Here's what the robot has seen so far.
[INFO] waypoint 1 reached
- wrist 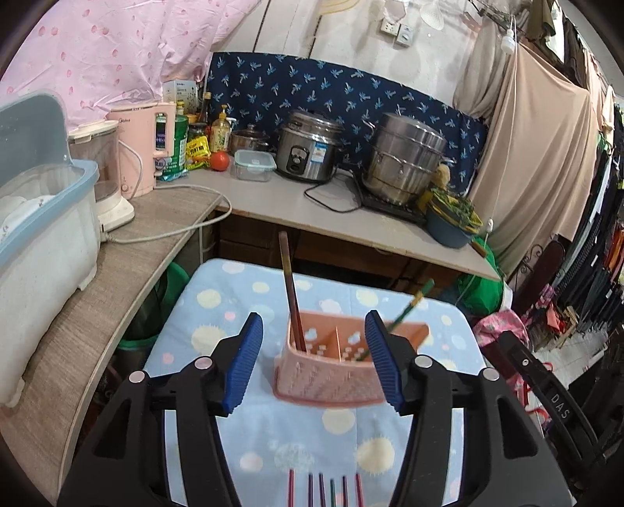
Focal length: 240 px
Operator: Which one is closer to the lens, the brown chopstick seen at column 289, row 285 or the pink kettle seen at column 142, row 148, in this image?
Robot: The brown chopstick
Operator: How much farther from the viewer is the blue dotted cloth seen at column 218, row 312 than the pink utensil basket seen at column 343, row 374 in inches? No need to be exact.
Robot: Around 6 inches
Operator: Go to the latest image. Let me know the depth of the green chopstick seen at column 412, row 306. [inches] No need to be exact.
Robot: Around 11 inches
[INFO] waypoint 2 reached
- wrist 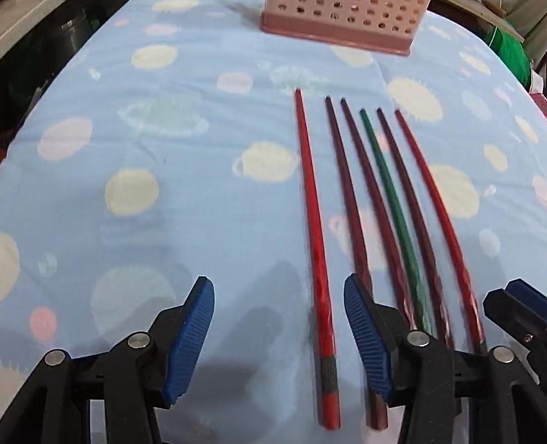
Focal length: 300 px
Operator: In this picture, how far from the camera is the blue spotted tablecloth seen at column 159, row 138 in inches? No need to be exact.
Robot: Around 8 inches
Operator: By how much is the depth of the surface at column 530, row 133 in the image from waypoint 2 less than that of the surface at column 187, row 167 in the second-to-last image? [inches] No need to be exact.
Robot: 18 inches
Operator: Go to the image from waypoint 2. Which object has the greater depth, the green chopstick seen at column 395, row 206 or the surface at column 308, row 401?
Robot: The green chopstick seen at column 395, row 206
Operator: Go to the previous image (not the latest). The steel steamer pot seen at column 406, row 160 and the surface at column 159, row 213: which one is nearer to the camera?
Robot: The surface at column 159, row 213
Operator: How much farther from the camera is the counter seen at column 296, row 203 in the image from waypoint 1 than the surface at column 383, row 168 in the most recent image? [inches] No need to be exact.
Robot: 21 inches
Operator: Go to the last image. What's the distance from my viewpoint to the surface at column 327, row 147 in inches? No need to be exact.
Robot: Around 8 inches
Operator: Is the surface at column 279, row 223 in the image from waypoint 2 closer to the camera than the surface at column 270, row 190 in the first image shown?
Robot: Yes
